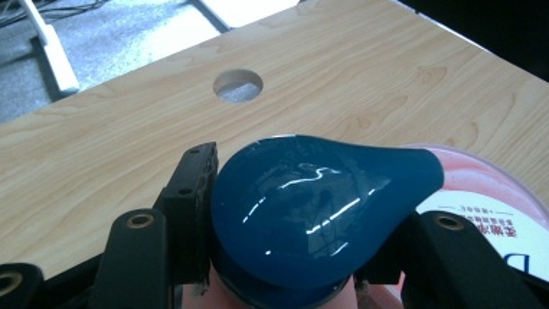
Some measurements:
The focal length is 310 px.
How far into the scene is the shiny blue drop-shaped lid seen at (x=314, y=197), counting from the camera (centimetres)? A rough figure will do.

roughly 7 centimetres

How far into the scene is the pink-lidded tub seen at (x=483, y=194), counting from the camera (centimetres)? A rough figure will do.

roughly 15 centimetres

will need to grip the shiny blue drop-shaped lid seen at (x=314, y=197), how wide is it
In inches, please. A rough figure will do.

roughly 2 inches

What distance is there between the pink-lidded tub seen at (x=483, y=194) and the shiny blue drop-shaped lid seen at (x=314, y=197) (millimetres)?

roughly 131 millimetres

